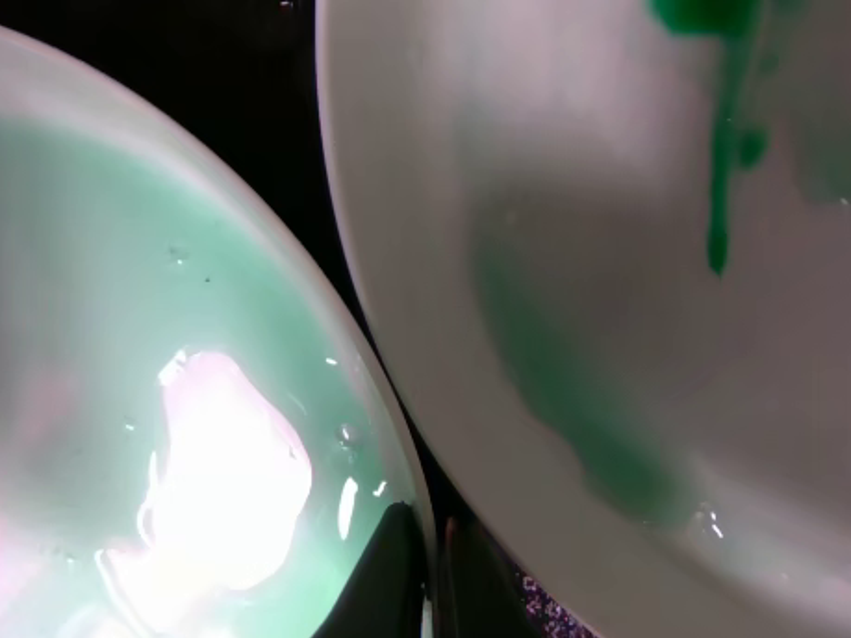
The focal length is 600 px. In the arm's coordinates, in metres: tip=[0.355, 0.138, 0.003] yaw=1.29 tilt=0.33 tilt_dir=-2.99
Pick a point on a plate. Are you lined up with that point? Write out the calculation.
Plate: at (108, 371)
Where the gripper would land: (416, 552)
Offset right in the image ~ -0.056 m
Offset up in the image ~ 0.025 m
Image right, in the arm's axes = (cos(yaw), sin(yaw)) = (cos(1.29), sin(1.29)) = (0.277, 0.961)
Image up, in the arm's axes = (-sin(yaw), cos(yaw)) = (-0.961, 0.277)
Move = offset right * image right + offset up * image up = -0.056 * (0.277, 0.961) + 0.025 * (-0.961, 0.277) = (-0.040, -0.047) m
Goal = tip + move = (0.355, 0.138) + (-0.040, -0.047) = (0.315, 0.091) m
Distance to move = sqrt((-0.040)**2 + (-0.047)**2) = 0.062 m
Lined up (within 0.02 m)? 0.062 >= 0.02, so no
